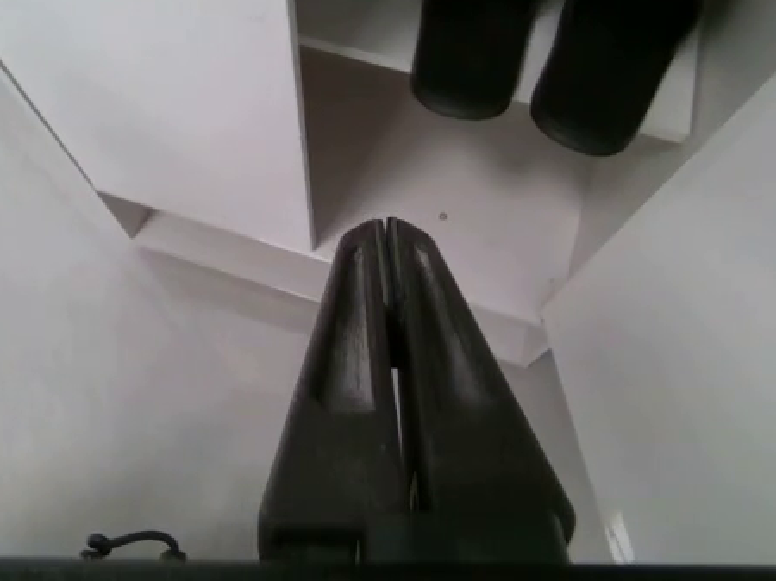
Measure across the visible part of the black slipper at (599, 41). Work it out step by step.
Physical size ≈ 7.9 cm
Opposite edges: (559, 28), (667, 65)
Apparent size = √((667 - 559)² + (65 - 28)²) = 114 px
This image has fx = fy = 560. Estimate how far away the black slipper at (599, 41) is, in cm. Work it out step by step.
Distance from the camera = focal length · physical size / apparent size = 560 · 7.9 / 114 = 38.8 cm
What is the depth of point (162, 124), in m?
0.528
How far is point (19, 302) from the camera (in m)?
0.792
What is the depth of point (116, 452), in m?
0.744
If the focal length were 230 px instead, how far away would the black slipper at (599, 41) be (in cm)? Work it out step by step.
Distance from the camera = focal length · physical size / apparent size = 230 · 7.9 / 114 = 15.9 cm
